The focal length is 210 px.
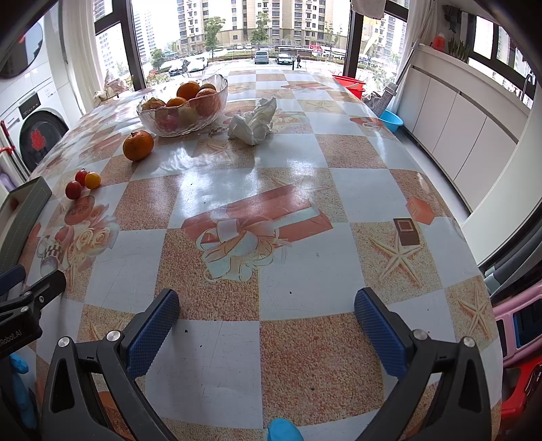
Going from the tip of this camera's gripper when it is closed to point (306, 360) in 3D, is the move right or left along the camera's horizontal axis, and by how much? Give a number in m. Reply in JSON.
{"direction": "right", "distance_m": 0.020}

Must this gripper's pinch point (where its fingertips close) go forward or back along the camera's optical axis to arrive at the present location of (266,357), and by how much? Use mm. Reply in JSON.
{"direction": "back", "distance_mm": 35}

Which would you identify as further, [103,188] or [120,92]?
[120,92]

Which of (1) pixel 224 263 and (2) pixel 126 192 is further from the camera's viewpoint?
(2) pixel 126 192

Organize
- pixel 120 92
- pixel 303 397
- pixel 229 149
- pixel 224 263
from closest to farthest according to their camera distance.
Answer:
pixel 303 397
pixel 224 263
pixel 229 149
pixel 120 92

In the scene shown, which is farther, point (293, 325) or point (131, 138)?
point (131, 138)

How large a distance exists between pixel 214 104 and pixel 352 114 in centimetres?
19.5

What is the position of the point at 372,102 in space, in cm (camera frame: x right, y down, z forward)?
(89.4, -107.5, 132.4)

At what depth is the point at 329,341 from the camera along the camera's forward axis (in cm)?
9.7

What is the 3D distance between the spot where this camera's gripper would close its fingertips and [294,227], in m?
0.045

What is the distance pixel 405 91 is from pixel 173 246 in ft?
6.333

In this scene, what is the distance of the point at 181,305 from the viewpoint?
0.361 ft

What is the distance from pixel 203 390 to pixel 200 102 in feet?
0.804

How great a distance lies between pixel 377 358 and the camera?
0.088m

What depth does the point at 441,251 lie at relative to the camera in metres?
0.122

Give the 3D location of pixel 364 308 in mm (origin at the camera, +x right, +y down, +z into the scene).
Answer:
(51, 40, 95)

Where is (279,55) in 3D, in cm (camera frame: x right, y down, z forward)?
(26.6, -335.1, 289.1)

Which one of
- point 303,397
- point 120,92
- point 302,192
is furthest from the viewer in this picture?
point 120,92

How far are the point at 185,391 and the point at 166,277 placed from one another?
71mm

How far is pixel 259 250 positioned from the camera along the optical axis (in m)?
0.131

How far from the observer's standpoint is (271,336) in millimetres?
101

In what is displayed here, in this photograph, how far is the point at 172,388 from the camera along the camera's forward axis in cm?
8.1

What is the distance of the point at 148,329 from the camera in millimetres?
72

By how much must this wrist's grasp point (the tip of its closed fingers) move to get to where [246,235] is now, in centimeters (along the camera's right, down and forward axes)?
(-1.4, -3.4, 0.8)

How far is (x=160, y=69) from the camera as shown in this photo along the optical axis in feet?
7.253

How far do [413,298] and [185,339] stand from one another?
14.2 centimetres

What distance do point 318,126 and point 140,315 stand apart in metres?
0.253
